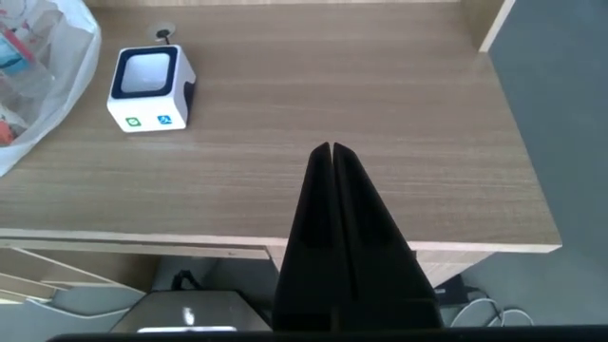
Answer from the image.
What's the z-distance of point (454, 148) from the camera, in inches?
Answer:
17.6 inches or so.
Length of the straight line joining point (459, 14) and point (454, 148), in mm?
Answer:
Estimated: 325 millimeters.
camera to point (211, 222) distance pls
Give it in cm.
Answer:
The depth is 38.9 centimeters.
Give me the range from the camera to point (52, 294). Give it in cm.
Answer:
That's 100.1 centimeters.
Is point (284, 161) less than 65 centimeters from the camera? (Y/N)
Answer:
Y
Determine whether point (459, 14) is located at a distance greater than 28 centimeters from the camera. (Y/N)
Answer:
Y
